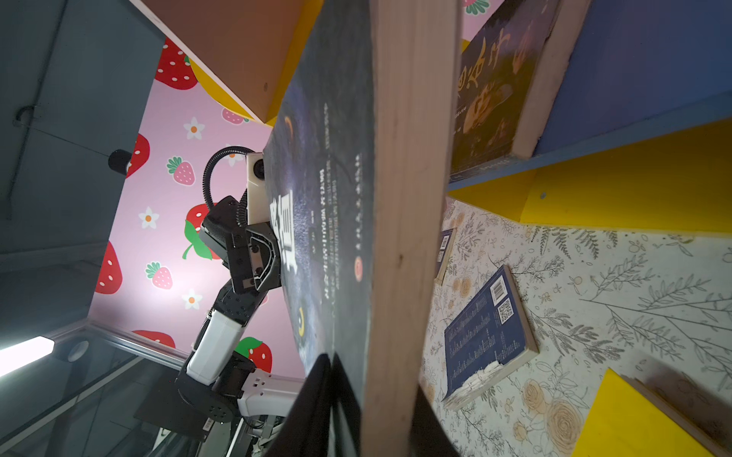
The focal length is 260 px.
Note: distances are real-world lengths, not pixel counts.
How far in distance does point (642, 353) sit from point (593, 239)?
0.105 m

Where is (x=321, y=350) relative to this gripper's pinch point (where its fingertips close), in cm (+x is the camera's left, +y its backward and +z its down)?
(1.5, -0.6, -0.4)

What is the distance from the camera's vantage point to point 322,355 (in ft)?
0.296

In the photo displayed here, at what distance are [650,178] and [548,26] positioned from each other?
0.534 feet

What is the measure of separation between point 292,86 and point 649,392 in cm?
29.0

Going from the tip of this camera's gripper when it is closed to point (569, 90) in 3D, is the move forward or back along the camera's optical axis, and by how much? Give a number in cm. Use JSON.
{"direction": "forward", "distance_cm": 5.0}

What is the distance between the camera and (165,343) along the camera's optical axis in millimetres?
802

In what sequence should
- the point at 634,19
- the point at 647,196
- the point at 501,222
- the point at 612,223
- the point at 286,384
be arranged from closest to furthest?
the point at 634,19
the point at 647,196
the point at 612,223
the point at 501,222
the point at 286,384

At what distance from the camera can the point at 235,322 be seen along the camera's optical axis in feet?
1.306

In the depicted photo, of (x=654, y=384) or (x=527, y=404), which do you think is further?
(x=527, y=404)

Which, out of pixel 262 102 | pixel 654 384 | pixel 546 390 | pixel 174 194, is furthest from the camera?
pixel 174 194

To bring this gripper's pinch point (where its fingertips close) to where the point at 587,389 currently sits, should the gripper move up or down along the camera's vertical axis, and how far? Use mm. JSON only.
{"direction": "down", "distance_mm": 85}

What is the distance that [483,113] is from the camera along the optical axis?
0.724 feet

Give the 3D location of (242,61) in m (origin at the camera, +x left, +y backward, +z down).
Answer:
(0.123, -0.264, -0.156)

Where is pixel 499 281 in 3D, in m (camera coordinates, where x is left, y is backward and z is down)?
(-0.200, -0.374, 0.080)

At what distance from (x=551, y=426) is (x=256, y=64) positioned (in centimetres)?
46.1

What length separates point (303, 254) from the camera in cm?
12.6

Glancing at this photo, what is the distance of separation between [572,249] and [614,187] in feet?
0.229

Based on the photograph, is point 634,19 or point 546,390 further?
point 546,390

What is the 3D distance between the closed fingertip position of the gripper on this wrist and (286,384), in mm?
489

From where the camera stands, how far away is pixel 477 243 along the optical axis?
19.31 inches

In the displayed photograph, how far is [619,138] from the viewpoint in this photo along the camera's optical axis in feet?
0.368

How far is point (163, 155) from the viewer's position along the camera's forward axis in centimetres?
77.9

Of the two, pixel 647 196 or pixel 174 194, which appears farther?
pixel 174 194

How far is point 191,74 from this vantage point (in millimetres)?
772

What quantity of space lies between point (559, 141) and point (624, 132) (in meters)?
0.032

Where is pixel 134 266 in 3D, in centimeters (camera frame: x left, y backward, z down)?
(70.3, -79.2, 12.5)
